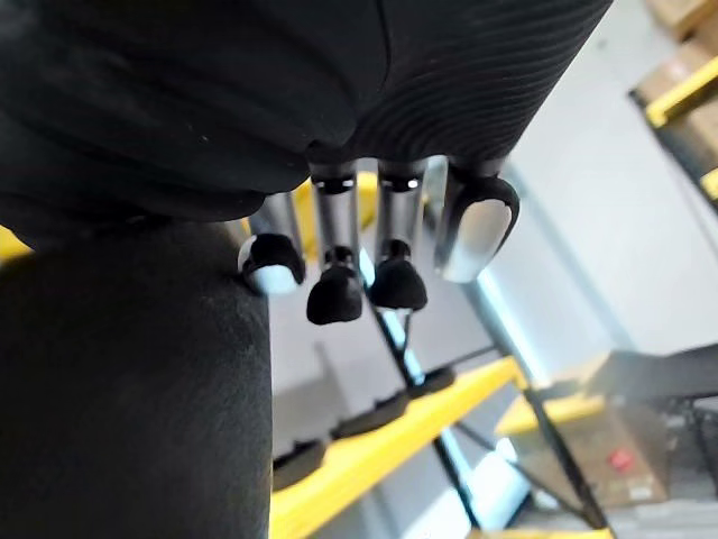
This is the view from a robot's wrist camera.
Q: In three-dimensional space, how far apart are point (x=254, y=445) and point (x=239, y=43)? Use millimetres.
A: Just about 66 mm.
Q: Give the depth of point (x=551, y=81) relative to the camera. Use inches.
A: Somewhere near 2.5 in.
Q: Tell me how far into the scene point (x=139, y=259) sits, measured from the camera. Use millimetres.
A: The depth is 53 mm.
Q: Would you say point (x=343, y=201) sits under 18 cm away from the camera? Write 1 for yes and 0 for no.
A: 1
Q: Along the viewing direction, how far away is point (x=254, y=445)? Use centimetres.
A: Around 6.6 cm.
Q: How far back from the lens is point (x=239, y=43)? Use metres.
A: Looks like 0.044 m.
